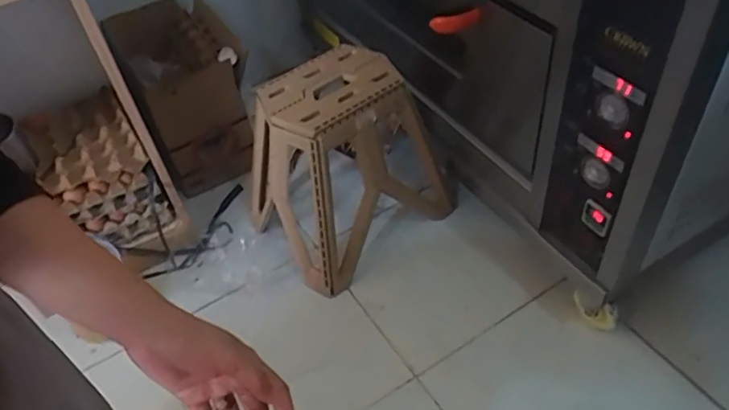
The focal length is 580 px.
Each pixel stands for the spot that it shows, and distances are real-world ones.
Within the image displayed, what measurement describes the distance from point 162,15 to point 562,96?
101.5 cm

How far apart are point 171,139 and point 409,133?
557 millimetres

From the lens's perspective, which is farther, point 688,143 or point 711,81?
point 688,143

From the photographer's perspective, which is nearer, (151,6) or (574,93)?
(574,93)

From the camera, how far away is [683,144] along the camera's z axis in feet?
3.35

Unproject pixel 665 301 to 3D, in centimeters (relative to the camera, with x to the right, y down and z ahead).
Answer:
(51.9, 16.6, 100.2)

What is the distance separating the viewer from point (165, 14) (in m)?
1.43

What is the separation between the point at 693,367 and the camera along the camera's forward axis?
3.311ft

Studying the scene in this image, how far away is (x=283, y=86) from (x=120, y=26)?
49.9cm

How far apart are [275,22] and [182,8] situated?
246 mm

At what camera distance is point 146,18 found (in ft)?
4.58

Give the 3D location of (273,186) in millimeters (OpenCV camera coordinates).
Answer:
(-185, -38, 1177)

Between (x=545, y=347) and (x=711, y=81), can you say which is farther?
(x=545, y=347)

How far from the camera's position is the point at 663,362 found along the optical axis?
1027 millimetres

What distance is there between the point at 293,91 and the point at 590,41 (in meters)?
0.55

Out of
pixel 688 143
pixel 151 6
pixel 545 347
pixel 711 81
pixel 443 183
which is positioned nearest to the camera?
pixel 711 81

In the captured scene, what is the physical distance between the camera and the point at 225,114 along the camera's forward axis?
1.35 metres

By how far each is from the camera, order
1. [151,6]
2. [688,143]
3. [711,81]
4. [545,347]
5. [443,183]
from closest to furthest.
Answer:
[711,81], [688,143], [545,347], [443,183], [151,6]

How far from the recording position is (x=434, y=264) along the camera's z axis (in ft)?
4.41

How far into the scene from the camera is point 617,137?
785mm

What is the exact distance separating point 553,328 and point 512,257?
0.518ft

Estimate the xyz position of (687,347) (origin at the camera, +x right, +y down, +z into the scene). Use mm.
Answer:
(562, 249, 1013)

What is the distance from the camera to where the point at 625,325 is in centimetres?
106.7
